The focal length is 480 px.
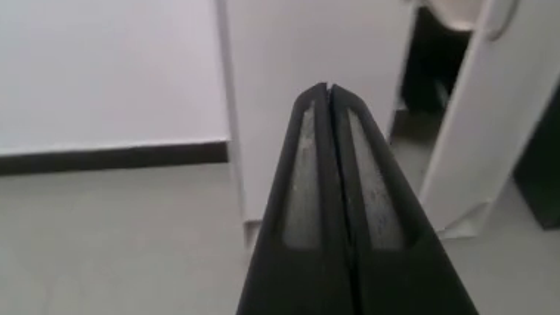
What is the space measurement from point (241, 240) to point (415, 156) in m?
0.43

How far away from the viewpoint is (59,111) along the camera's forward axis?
3.599ft

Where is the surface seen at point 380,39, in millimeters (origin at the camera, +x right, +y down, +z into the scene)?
(139, -165, 661)

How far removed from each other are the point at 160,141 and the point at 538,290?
0.92 metres

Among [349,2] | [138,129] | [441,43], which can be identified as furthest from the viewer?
[138,129]

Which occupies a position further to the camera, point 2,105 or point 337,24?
point 2,105

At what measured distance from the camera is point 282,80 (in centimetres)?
70.0

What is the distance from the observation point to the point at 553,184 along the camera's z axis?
105.9 centimetres

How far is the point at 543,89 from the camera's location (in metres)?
0.77

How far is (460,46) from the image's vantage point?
0.95m

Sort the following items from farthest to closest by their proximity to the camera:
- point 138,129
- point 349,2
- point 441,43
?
point 138,129 → point 441,43 → point 349,2

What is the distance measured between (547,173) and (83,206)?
42.37 inches

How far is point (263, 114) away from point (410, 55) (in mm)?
371

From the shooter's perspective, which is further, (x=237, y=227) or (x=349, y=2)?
(x=237, y=227)

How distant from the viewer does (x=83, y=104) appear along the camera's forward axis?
3.557 feet

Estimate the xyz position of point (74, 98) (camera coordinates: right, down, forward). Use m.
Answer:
(-0.454, -0.132, 1.071)

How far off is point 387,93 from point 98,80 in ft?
2.08

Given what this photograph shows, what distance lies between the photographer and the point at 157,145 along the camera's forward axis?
119.2 cm

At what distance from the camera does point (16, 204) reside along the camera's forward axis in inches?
46.60

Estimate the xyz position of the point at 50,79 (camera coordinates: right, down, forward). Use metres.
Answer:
(-0.487, -0.168, 1.028)

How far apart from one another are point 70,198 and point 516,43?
1.03 metres

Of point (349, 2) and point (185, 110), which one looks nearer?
point (349, 2)

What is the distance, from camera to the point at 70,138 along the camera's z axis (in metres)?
1.16
